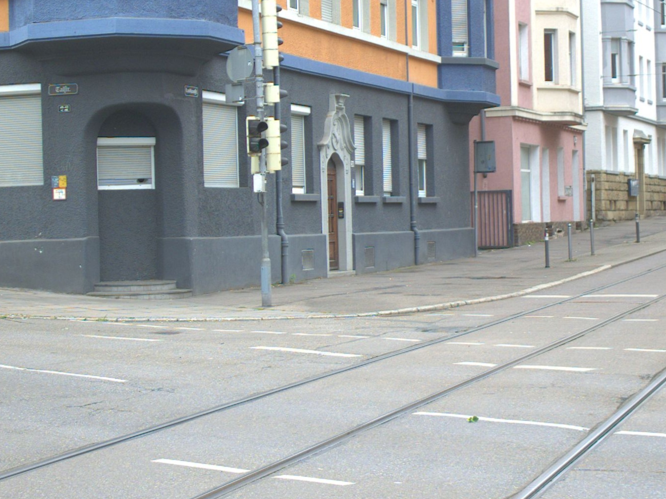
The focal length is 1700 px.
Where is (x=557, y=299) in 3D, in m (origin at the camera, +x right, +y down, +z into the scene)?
(3.65, 0.81, 27.81)

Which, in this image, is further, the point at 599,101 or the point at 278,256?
the point at 599,101

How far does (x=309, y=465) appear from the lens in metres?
10.7

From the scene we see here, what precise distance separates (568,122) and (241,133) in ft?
86.3

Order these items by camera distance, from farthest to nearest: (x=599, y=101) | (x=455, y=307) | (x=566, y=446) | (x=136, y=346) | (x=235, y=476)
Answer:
(x=599, y=101) > (x=455, y=307) > (x=136, y=346) > (x=566, y=446) > (x=235, y=476)

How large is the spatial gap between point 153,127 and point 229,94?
1.83 m

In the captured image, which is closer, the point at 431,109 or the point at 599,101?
the point at 431,109

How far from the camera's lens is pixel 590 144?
59007 mm

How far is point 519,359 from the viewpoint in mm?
17622

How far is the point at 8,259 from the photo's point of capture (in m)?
28.6

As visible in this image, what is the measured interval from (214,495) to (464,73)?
35.1 metres

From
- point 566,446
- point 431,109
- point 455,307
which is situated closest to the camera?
point 566,446

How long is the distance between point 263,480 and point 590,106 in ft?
153

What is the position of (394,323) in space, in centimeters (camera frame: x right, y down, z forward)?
(84, 100, 2316)

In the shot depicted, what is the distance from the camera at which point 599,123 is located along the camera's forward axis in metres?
59.8

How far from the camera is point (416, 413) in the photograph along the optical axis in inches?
516

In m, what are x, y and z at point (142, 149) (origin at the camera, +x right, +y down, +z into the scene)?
(-3.27, -1.72, 29.06)

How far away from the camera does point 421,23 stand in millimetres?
40844

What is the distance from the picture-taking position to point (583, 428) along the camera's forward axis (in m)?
12.1

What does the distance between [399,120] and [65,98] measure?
1308 cm

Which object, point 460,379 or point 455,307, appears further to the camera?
point 455,307

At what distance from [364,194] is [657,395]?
896 inches

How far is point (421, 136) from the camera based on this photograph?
40744 millimetres
